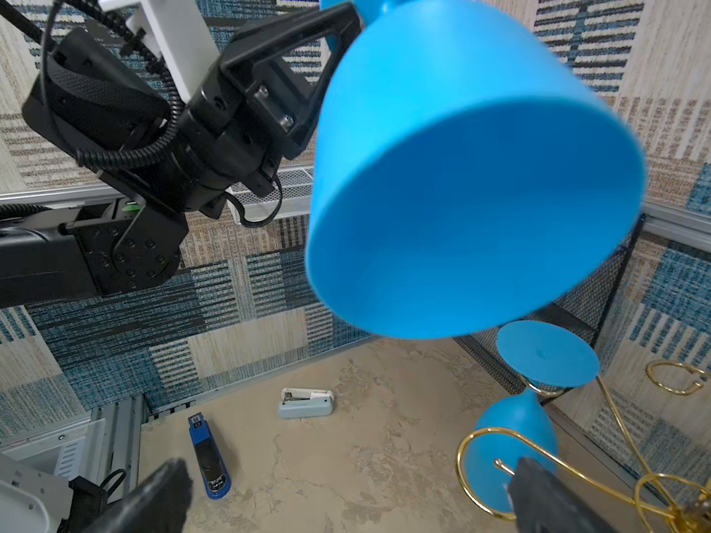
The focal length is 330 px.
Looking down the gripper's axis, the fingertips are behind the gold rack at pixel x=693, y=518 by 0.055 metres.
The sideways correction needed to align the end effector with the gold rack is 0.194 metres to the right.
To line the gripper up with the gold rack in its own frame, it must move 0.104 metres down.
